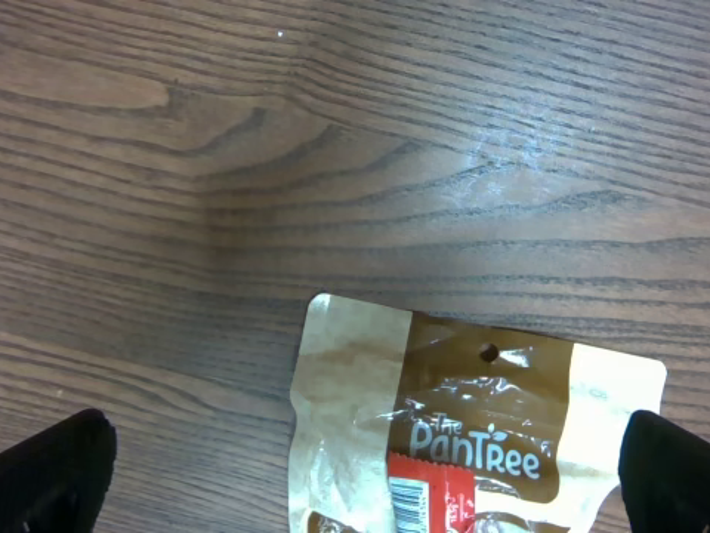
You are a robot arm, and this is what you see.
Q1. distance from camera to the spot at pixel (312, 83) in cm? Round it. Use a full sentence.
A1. The estimated depth of the spot at pixel (312, 83) from the camera is 19 centimetres.

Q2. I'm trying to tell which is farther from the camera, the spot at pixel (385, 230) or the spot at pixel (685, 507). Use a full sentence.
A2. Of the spot at pixel (385, 230) and the spot at pixel (685, 507), the camera is farther from the spot at pixel (385, 230).

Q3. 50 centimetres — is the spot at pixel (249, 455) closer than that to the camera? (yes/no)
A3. Yes.

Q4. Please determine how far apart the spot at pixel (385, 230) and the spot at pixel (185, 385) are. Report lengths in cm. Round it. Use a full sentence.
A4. In the real scene, the spot at pixel (385, 230) and the spot at pixel (185, 385) are separated by 11 centimetres, point to point.

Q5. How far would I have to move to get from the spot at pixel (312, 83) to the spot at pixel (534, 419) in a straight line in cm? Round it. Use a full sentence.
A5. The actual distance between the spot at pixel (312, 83) and the spot at pixel (534, 419) is close to 16 centimetres.

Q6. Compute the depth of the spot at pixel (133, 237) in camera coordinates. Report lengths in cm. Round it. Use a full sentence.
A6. The spot at pixel (133, 237) lies at roughly 20 centimetres from the camera.

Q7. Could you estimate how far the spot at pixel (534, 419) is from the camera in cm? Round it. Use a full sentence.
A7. The estimated depth of the spot at pixel (534, 419) from the camera is 19 centimetres.

